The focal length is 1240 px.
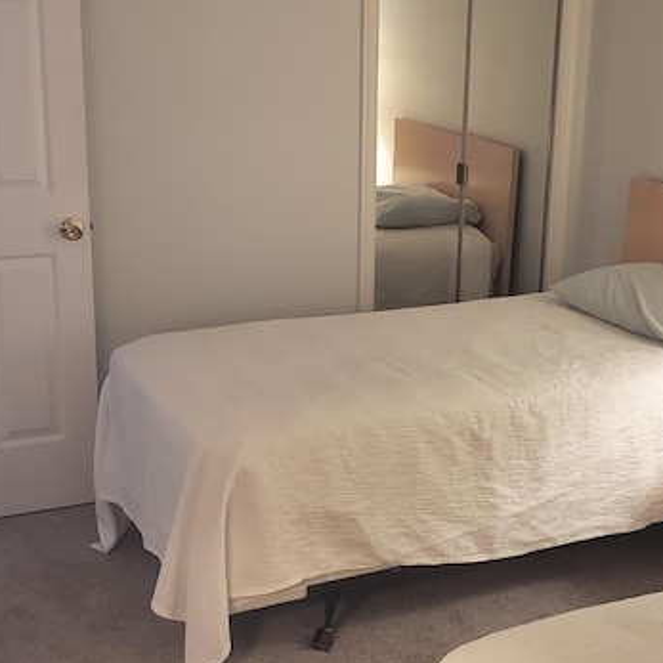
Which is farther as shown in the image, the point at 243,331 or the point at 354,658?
the point at 243,331

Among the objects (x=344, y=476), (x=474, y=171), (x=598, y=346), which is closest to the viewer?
(x=344, y=476)

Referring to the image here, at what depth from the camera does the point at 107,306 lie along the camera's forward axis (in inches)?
153

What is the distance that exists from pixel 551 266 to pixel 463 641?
1786 millimetres

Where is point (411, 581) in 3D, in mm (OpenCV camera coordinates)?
(218, 680, 3350)

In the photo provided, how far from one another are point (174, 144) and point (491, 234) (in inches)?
46.7

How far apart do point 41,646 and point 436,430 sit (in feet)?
3.60

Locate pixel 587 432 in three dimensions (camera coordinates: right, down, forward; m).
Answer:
(0.65, 0.26, 3.14)

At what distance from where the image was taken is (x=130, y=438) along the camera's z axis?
3.26 m

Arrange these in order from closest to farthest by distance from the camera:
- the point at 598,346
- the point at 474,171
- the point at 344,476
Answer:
the point at 344,476
the point at 598,346
the point at 474,171

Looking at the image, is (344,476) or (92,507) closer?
(344,476)

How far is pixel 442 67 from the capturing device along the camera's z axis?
415 cm

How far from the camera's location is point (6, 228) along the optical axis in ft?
11.9

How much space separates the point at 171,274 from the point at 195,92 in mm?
565

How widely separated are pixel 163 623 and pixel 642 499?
129 cm

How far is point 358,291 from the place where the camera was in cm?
424

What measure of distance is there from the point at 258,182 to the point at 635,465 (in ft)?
5.05

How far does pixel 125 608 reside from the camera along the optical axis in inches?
127

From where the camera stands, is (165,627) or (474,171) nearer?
(165,627)

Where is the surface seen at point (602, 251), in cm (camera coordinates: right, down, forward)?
(96, -28, 436)

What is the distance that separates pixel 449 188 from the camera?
429 centimetres

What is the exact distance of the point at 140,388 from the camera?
10.5 feet

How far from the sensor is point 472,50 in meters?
4.17
